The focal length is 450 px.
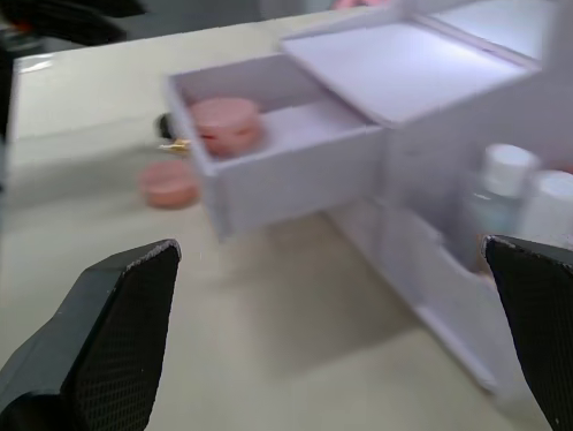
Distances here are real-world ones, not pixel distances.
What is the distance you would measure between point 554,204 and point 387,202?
0.323 ft

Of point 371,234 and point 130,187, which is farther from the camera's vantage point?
point 130,187

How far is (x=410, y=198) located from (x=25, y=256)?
287 mm

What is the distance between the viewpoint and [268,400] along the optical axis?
25.1 centimetres

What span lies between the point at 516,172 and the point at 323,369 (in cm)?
15.3

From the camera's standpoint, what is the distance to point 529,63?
28.6 centimetres

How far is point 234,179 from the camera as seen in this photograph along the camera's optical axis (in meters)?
0.24

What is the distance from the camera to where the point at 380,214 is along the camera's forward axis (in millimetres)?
294

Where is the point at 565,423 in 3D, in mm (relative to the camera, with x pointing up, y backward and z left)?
(-35, -74, -47)

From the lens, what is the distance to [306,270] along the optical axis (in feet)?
1.07

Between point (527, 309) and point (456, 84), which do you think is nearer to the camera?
point (527, 309)

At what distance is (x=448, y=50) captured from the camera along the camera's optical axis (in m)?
0.33

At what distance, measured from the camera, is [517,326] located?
0.09 m

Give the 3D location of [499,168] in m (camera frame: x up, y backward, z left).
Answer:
(0.025, -0.236, -0.114)

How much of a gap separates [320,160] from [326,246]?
10.7 cm

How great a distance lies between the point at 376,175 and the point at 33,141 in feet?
1.29

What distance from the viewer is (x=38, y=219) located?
37.9cm

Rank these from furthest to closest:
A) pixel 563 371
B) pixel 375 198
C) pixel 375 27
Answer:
pixel 375 27
pixel 375 198
pixel 563 371

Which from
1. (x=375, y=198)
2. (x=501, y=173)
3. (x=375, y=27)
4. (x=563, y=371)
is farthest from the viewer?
(x=375, y=27)

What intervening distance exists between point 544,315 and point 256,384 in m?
0.21

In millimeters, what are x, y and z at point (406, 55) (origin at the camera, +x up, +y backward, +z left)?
(116, -323, -87)

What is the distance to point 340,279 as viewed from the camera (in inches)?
12.63

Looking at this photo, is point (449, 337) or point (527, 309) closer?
point (527, 309)
